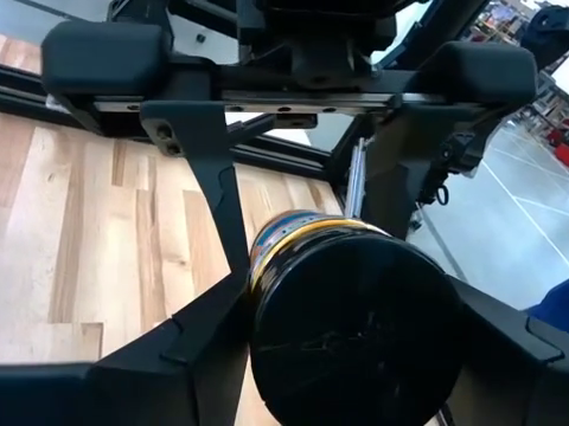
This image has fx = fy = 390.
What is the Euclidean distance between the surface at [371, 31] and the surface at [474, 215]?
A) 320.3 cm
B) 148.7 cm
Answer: A
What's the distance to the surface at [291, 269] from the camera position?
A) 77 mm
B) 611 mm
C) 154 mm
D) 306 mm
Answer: A
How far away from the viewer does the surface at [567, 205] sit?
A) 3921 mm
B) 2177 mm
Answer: A
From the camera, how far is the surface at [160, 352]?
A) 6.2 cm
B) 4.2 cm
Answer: A
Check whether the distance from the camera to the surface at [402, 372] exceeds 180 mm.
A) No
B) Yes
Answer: A
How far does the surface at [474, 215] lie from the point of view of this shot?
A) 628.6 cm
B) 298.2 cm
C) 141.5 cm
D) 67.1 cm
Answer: B
